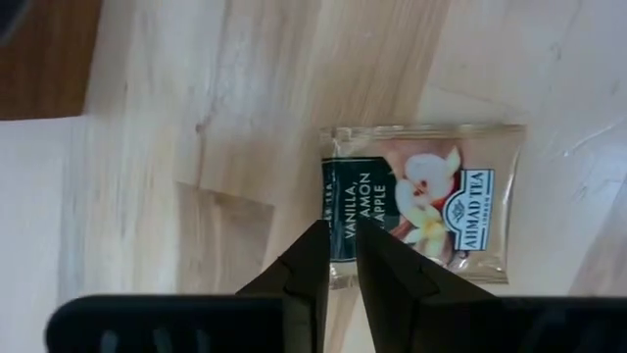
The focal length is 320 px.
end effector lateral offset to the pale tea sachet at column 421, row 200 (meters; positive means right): 0.03
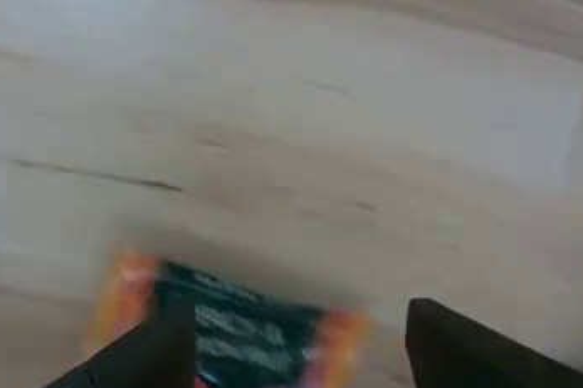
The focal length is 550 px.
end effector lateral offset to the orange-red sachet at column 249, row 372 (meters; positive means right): -0.01
